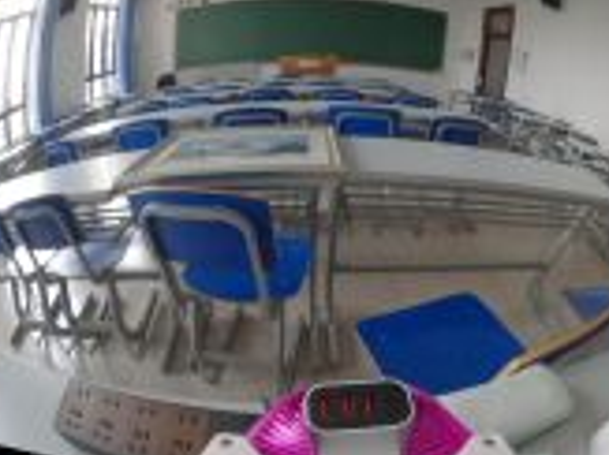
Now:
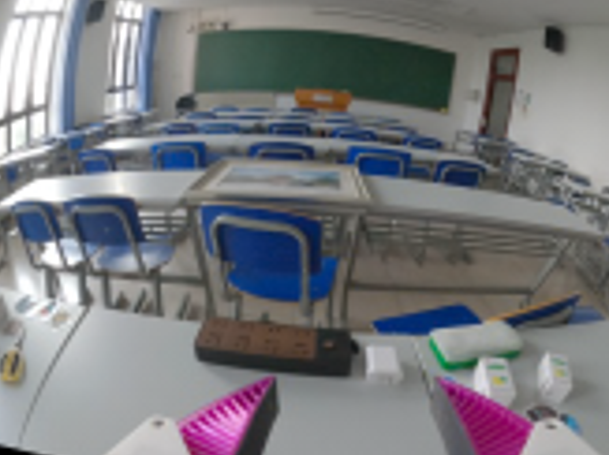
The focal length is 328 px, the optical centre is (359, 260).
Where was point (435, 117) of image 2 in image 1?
[428, 77]
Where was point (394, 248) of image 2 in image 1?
[387, 219]
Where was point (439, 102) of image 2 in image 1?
[431, 62]
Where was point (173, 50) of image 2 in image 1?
[152, 30]
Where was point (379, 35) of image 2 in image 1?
out of view
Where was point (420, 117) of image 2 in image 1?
[412, 78]
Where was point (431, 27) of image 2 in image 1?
out of view
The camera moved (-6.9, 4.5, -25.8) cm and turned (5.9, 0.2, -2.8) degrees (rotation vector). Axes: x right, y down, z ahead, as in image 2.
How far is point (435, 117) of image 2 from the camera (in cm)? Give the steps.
Match in image 1: (428, 77)
Lens distortion: too large to triangulate
Estimated depth: about 667.3 cm
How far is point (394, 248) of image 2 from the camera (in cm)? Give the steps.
Match in image 1: (387, 219)
Lens distortion: small
Corrected for the turn = (387, 219) rotated by (-5.9, -0.2, 2.8) degrees = (387, 254)
Parallax in x = 387 - 394 = -7 px, too small to triangulate
Estimated depth: about 255.5 cm
